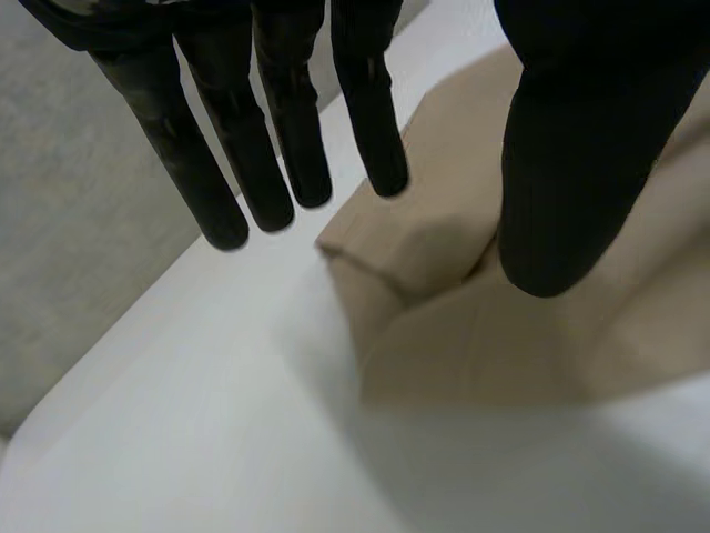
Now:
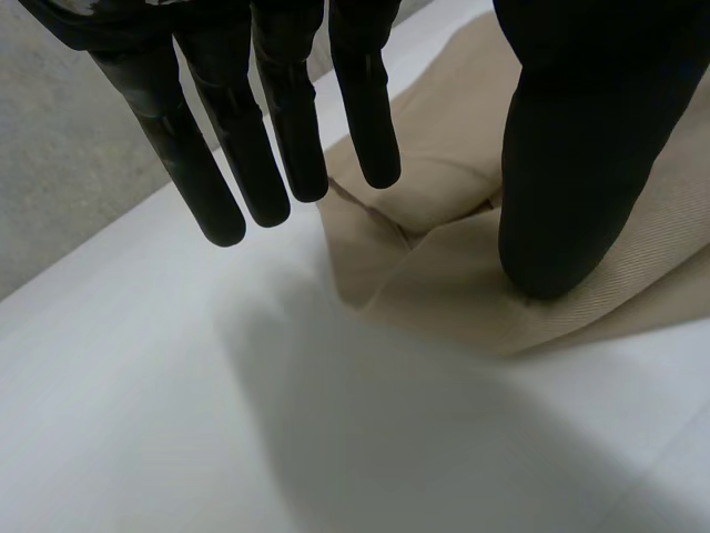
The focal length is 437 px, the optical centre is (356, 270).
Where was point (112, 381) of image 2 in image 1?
[179, 468]
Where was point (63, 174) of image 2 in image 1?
[95, 258]
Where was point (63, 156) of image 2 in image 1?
[92, 241]
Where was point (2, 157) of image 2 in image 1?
[40, 253]
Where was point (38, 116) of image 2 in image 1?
[64, 210]
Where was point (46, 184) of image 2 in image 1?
[81, 270]
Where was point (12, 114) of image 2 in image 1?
[43, 214]
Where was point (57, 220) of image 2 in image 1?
[95, 300]
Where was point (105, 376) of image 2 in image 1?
[172, 463]
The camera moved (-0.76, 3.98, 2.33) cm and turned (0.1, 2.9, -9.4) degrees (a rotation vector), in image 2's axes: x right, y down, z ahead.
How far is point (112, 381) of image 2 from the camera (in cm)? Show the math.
In image 1: (179, 468)
Lens distortion: small
Corrected for the turn = (179, 468) rotated by (-0.1, -2.9, 9.4) degrees = (122, 440)
Shift in y = 440 − 381 = 59 px
Pixels from centre = 440 − 270 = 170 px
Depth = (focal length × move down − pixels from centre × move ahead) ÷ shift = (437 × 3.98 − 170 × 2.33) ÷ 59 = (1739.26 − 396.1) ÷ 59 = 1343.16 ÷ 59 = 22.8 cm
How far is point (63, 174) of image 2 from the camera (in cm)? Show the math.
In image 1: (95, 258)
Lens distortion: small
Corrected for the turn = (95, 258) rotated by (-0.1, -2.9, 9.4) degrees = (70, 213)
Shift in y = 213 − 174 = 39 px
Pixels from centre = 213 − 270 = -57 px
Depth = (focal length × move down − pixels from centre × move ahead) ÷ shift = (437 × 3.98 − (-57) × 2.33) ÷ 39 = (1739.26 − (-132.81)) ÷ 39 = 1872.07 ÷ 39 = 48.0 cm
